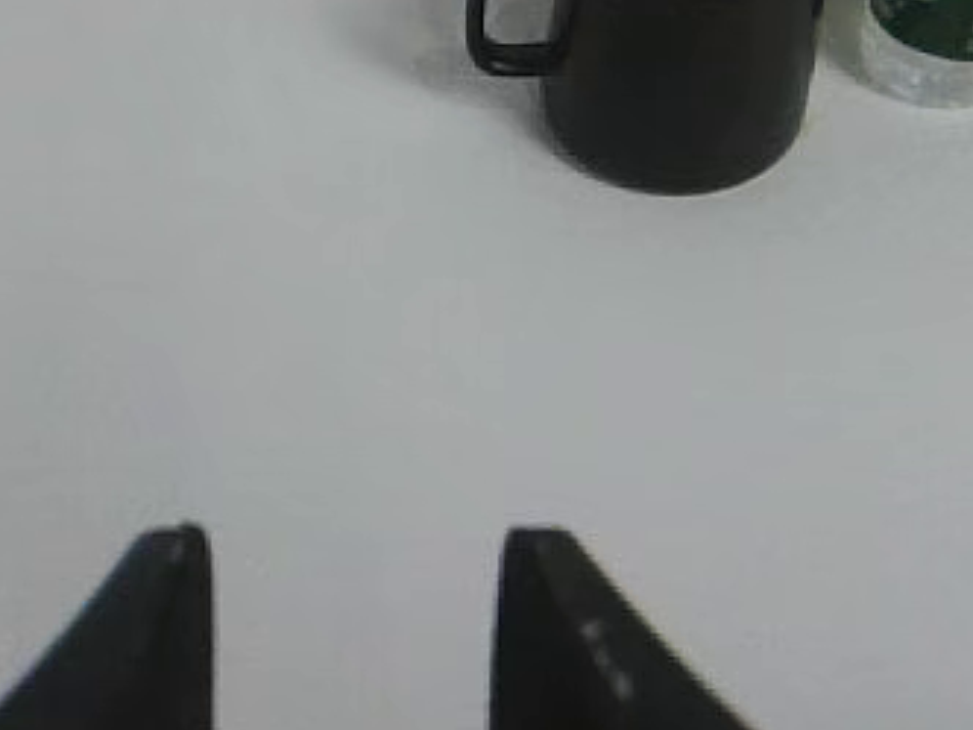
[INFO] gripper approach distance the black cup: 34.8cm.
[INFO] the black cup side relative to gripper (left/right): Right.
